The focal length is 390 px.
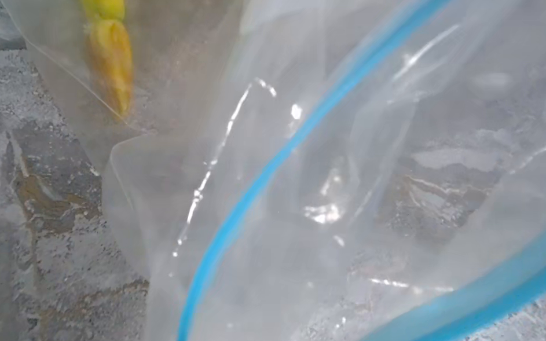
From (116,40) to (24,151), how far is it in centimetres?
7.0

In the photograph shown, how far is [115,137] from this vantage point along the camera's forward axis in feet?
0.569

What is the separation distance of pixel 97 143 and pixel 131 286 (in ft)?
0.209

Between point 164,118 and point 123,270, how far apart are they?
72 millimetres

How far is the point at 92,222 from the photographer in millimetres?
158

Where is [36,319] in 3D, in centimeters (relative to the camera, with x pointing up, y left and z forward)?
(-5.6, 9.5, 13.7)

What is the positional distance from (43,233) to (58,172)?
0.086 ft

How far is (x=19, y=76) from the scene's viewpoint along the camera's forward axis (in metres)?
0.162

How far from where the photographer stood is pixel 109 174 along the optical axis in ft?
0.549

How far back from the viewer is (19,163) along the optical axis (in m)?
0.151

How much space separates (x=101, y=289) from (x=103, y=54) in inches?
4.22

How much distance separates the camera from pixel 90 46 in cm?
18.1

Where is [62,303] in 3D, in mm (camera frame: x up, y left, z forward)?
(-51, 87, 143)

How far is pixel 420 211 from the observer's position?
23.6cm

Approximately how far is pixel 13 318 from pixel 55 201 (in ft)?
0.157

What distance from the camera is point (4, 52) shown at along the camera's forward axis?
6.38 inches

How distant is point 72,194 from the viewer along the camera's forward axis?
0.517 feet

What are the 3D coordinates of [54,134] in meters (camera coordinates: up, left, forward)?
(0.016, 0.100, 0.162)
